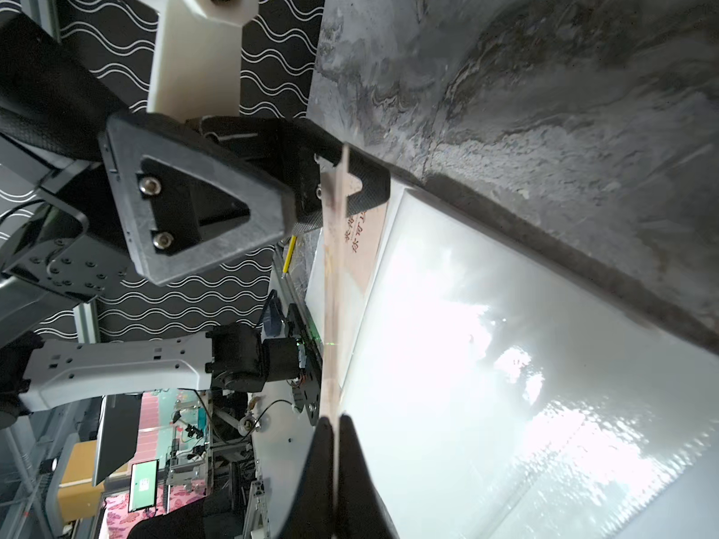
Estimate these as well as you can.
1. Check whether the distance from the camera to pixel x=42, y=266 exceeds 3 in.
yes
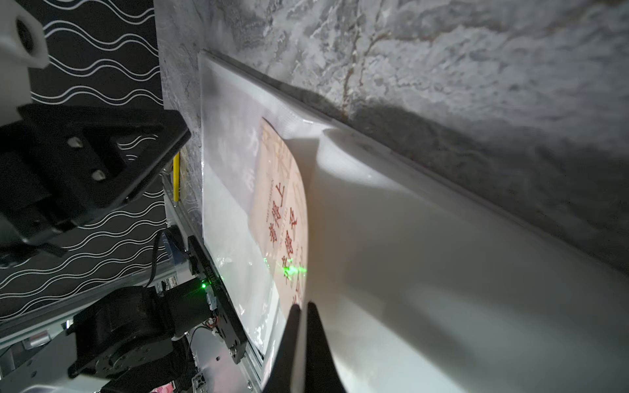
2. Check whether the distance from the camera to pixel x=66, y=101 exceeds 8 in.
yes
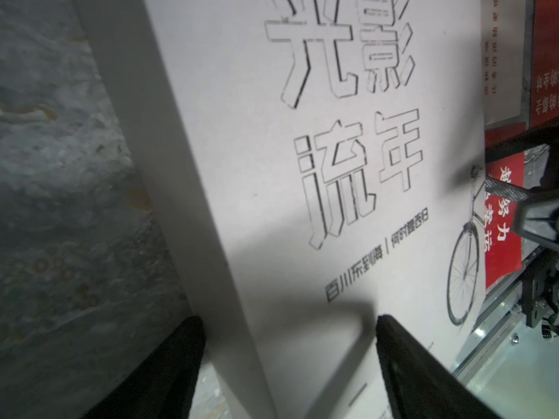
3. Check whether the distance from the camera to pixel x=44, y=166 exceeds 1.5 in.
yes
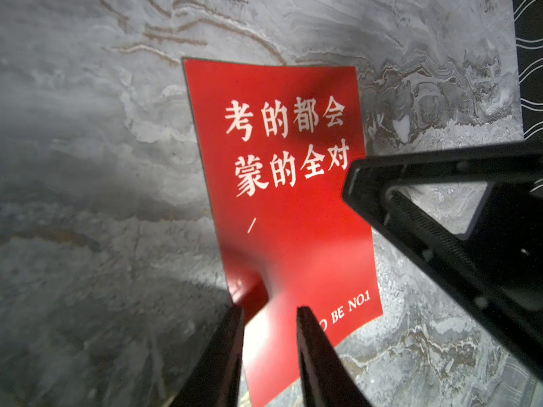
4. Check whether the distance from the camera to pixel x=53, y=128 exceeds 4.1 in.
no
